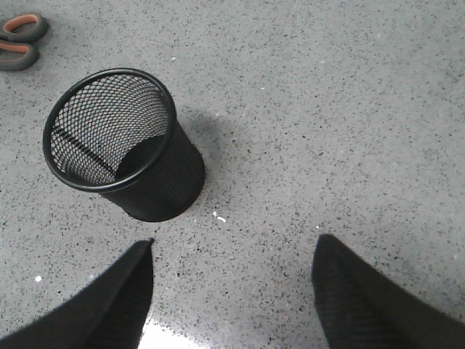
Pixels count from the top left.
The fingertips will meet the scissors after a gripper-frame move of 24.3cm left, 6.1cm up and 33.1cm forward.
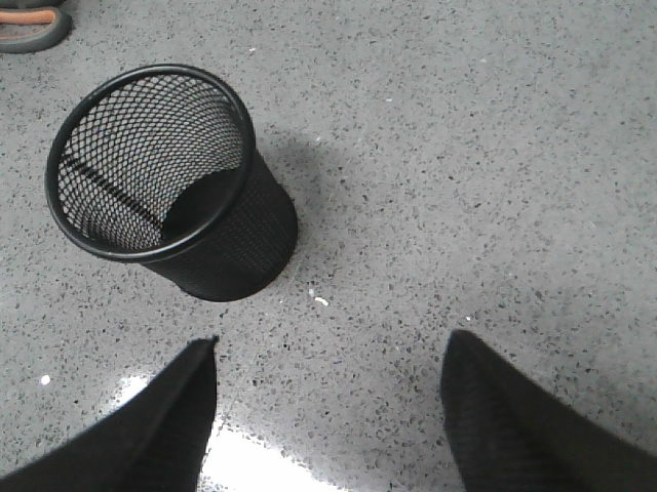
The fingertips will meet the scissors after a gripper-frame move of 19.7cm left, 8.6cm up and 30.0cm forward.
